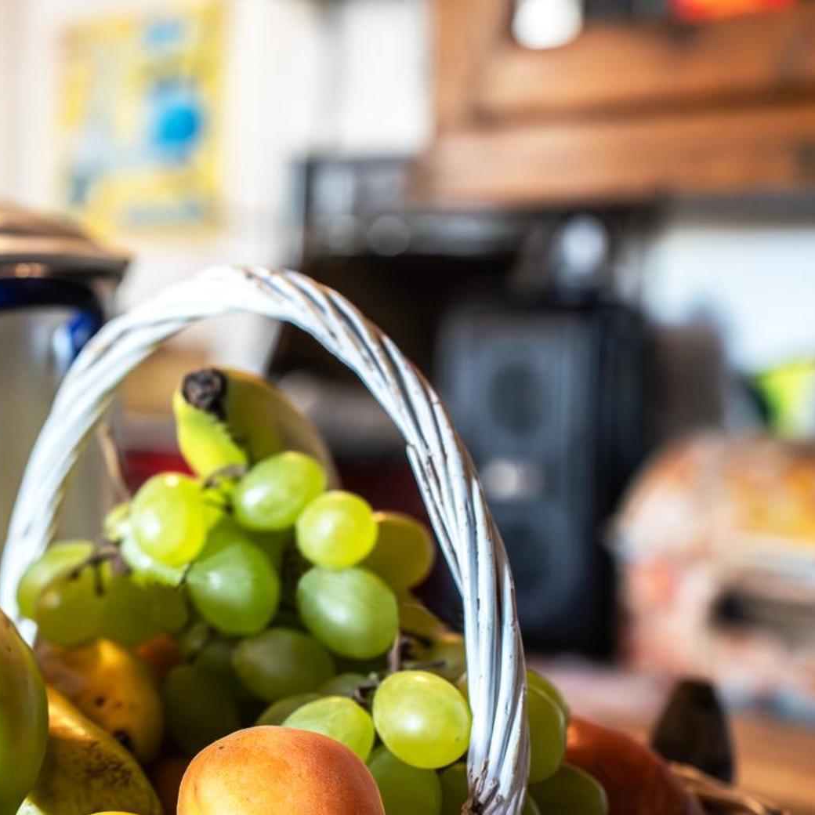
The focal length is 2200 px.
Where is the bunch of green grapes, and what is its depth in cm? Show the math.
Pixel: (301, 639)
Edges: (103, 526), (602, 813)
Span in the image = sqrt((602 - 103)**2 + (813 - 526)**2) = 576 px
True span ~ 18.6 cm
Depth = focal length * true span / span in the image = 2200 * 18.6 / 576 = 71.0 cm
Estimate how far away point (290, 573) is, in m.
0.734
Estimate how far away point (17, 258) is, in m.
0.805
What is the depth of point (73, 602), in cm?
72.5
